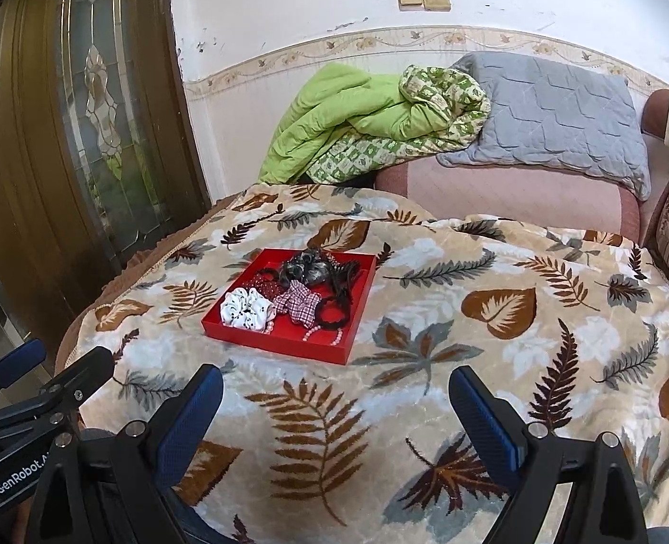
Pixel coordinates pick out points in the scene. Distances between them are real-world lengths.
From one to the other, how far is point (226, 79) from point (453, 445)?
4.641 feet

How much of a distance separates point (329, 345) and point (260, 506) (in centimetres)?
21.9

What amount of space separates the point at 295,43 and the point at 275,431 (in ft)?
3.901

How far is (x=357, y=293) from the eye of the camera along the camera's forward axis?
0.505 metres

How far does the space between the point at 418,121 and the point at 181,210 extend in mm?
1057

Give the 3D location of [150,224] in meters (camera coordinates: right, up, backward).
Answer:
(-0.768, 0.205, -1.042)

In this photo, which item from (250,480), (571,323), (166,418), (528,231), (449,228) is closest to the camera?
(166,418)

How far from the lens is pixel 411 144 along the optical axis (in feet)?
2.292

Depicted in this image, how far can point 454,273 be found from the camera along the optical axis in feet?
1.697

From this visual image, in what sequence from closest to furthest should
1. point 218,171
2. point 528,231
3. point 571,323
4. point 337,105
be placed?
point 571,323 < point 528,231 < point 337,105 < point 218,171

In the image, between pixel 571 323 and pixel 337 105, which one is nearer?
pixel 571 323

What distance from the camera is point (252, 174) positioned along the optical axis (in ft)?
4.087

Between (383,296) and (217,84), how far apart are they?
1.210 m

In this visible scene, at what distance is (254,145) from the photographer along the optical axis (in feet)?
3.796

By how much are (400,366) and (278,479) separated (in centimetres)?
20.9

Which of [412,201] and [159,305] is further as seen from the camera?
[412,201]

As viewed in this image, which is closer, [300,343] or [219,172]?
[300,343]

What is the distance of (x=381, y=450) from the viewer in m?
0.258

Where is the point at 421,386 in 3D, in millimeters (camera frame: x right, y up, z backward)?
(105, -136, -321)

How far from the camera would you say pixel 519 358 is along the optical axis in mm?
344

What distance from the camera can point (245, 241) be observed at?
2.404 feet

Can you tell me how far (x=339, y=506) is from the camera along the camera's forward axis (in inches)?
8.56

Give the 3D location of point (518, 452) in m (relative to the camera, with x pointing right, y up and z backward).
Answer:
(0.052, -0.050, -0.058)
